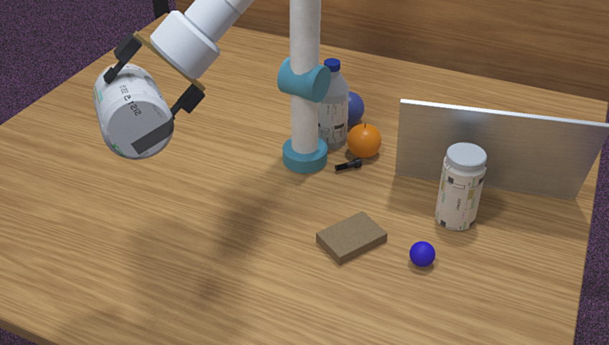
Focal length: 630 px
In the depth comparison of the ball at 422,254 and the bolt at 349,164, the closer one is the ball.
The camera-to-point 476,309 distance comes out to 91 centimetres.
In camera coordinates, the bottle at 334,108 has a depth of 116 centimetres.
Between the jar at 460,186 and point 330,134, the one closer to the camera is the jar at 460,186.
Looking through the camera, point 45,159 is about 120 centimetres away.
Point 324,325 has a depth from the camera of 89 centimetres.
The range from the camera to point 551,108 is 132 centimetres.
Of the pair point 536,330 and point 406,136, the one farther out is point 406,136.
